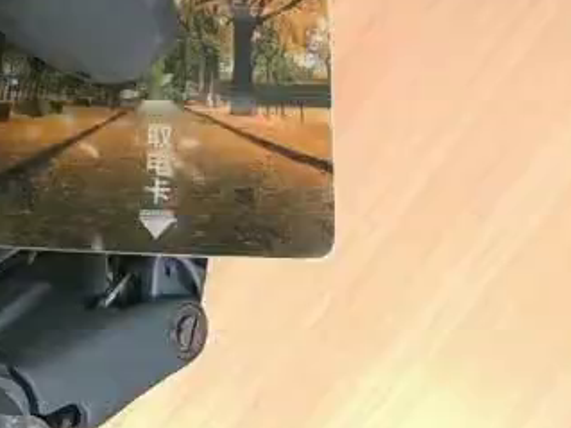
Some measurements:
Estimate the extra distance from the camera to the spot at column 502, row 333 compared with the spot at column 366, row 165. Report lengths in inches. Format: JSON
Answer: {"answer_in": 3.2}
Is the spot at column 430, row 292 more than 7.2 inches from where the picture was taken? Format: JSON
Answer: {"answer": true}
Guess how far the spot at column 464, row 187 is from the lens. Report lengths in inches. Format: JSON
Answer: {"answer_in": 13.2}
